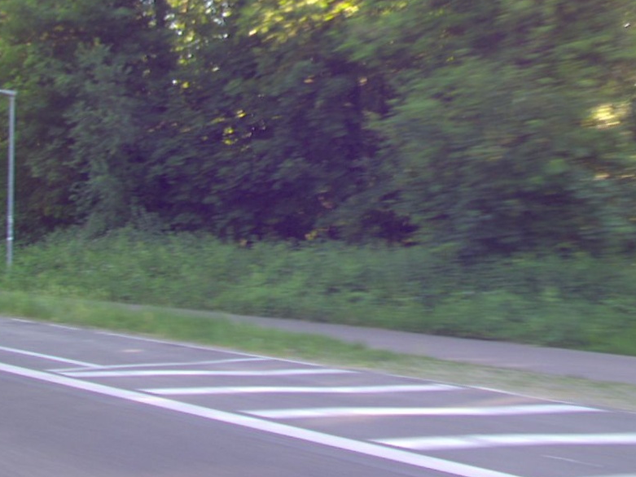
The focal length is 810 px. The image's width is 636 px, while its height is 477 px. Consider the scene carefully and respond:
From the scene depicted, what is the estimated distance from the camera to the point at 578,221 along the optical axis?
44.7ft

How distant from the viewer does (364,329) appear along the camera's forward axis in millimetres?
13809

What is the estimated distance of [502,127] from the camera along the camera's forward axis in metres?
15.1

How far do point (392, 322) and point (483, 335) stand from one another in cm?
169

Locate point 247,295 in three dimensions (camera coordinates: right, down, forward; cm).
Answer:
(-138, 107, 1592)

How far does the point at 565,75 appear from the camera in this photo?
580 inches

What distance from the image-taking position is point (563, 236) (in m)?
15.4

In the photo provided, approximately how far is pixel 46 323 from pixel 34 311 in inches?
23.3

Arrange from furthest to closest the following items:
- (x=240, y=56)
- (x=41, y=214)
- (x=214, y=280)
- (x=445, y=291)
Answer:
(x=41, y=214) → (x=240, y=56) → (x=214, y=280) → (x=445, y=291)

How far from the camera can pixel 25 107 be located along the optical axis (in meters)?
24.2

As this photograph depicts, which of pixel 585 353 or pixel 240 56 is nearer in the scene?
pixel 585 353

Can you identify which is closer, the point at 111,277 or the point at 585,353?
the point at 585,353

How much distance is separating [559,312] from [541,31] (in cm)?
530

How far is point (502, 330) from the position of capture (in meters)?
12.4

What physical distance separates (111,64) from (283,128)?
21.5 feet

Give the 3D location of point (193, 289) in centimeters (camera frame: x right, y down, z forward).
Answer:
(-263, 104, 1706)

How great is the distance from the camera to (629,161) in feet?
46.2

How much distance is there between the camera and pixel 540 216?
14.5 meters

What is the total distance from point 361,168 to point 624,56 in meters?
11.8

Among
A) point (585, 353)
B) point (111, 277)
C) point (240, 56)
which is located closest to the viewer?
point (585, 353)

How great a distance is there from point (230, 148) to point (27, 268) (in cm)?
730

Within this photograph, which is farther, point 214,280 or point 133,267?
point 133,267

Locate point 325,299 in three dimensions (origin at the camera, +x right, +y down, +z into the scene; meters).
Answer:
(0.14, 1.08, 15.03)
